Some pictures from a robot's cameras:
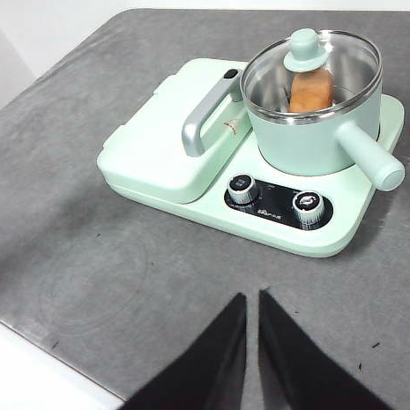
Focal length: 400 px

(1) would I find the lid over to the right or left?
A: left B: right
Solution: B
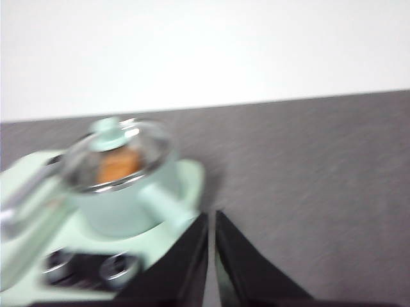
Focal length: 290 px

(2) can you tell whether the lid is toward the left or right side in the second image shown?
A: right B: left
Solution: B
